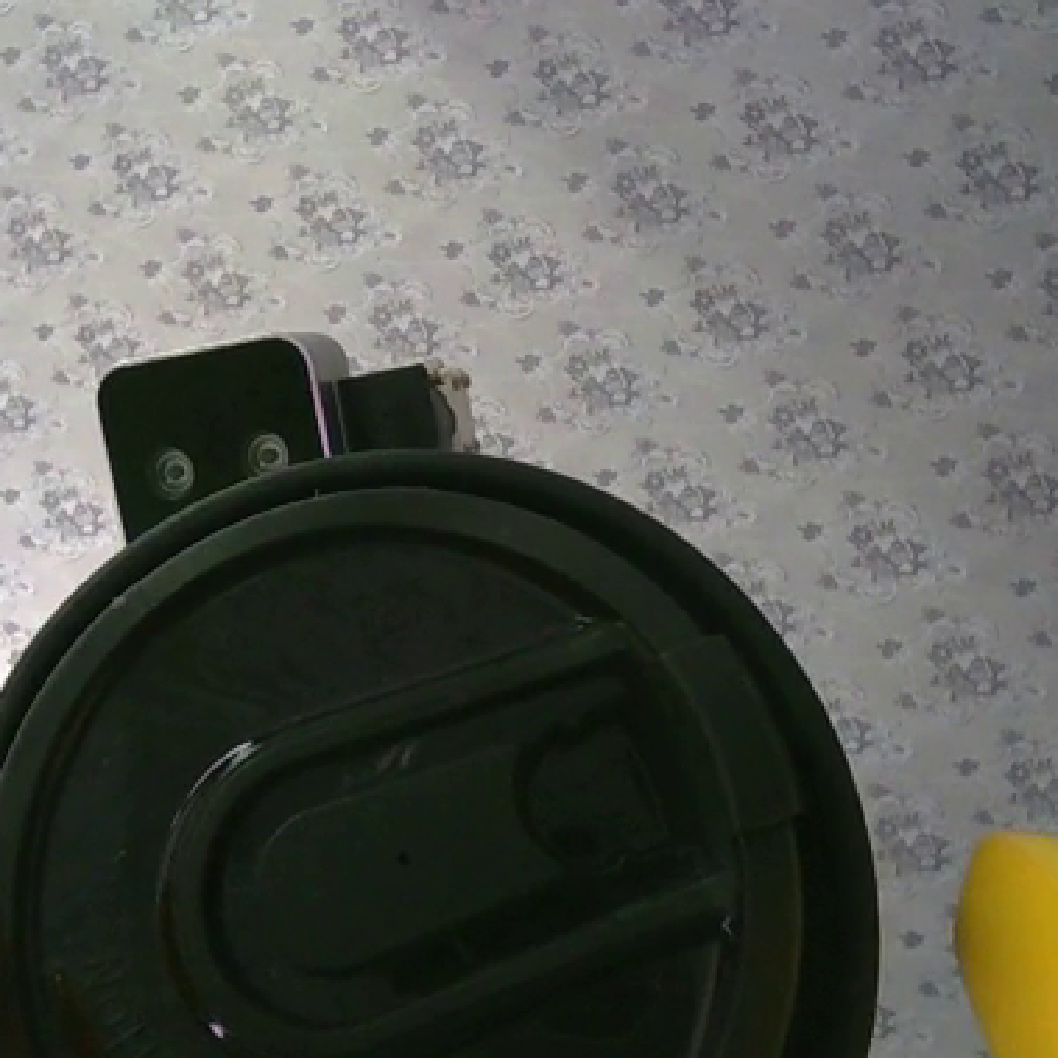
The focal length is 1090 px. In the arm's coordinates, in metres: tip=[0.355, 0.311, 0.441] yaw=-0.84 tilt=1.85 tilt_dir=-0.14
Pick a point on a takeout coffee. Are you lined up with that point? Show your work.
Takeout coffee: at (397, 844)
Spot straight below the gripper: (443, 894)
Error right in the picture ≈ 0.002 m
Error up in the picture ≈ -0.004 m
Picture right, in the arm's axes = (cos(yaw), sin(yaw)) = (cos(-0.84), sin(-0.84)) = (0.667, -0.745)
Picture up, in the arm's axes = (-sin(yaw), cos(yaw)) = (0.745, 0.667)
Move = error right × picture right + error up × picture up = 0.002 × (0.667, -0.745) + (-0.004) × (0.745, 0.667) = (-0.002, -0.004) m
New position = tip + move = (0.355, 0.311) + (-0.002, -0.004) = (0.353, 0.307) m
Distance to move = √((-0.002)² + (-0.004)²) = 0.004 m
Lined up (within 0.02 m)? 0.004 < 0.02, so yes
